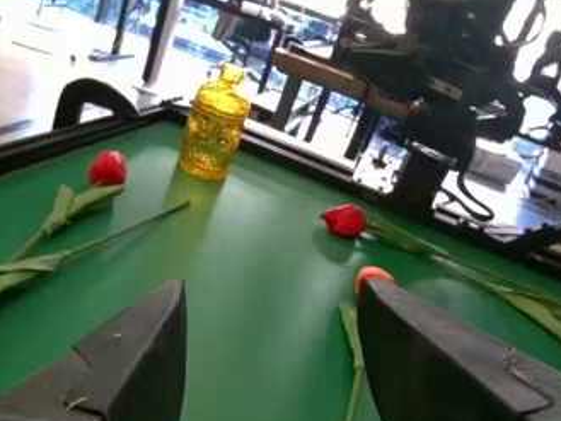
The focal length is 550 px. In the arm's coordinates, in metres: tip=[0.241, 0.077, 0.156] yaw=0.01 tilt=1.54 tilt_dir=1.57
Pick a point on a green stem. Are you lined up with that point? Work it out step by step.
Green stem: at (355, 399)
Where the gripper would land if lowered vertically: below the picture
Error right in the picture ~ 0.129 m
Error up in the picture ~ 0.193 m
Picture right, in the arm's axes = (cos(yaw), sin(yaw)) = (cos(0.01), sin(0.01)) = (1.000, 0.010)
Picture up, in the arm's axes = (-sin(yaw), cos(yaw)) = (-0.010, 1.000)
Move = error right * picture right + error up * picture up = 0.129 * (1.000, 0.010) + 0.193 * (-0.010, 1.000) = (0.127, 0.194) m
Target = tip + move = (0.241, 0.077) + (0.127, 0.194) = (0.368, 0.271) m
Distance to move = sqrt(0.127**2 + 0.194**2) = 0.232 m
Lined up (within 0.02 m)? 0.232 >= 0.02, so no
